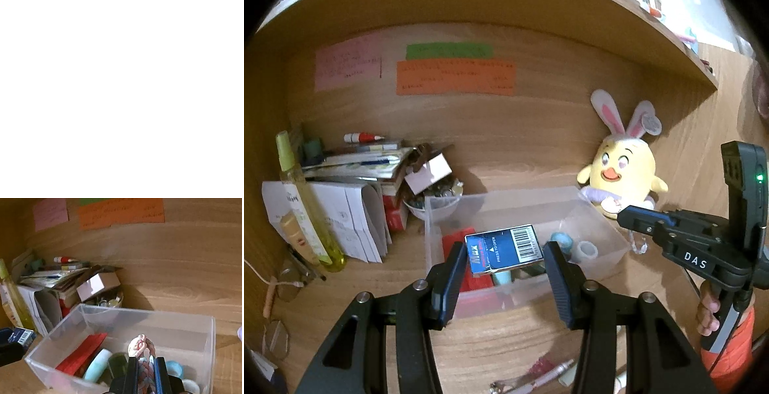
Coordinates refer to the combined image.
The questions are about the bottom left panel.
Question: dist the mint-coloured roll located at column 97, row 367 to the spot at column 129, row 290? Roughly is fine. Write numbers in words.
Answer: Two hundred fifteen millimetres.

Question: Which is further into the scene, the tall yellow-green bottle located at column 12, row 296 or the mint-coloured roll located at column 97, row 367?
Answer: The tall yellow-green bottle.

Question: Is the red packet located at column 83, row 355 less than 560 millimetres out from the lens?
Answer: Yes.

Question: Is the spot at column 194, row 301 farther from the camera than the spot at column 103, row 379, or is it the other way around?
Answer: The spot at column 194, row 301.

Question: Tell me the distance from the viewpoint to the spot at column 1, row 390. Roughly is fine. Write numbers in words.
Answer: Two hundred sixty-six millimetres.

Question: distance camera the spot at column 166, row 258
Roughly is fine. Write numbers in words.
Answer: Three hundred forty-three millimetres.

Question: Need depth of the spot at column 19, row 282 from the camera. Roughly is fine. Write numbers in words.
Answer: Four hundred twenty millimetres.

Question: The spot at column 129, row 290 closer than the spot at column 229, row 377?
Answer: No.

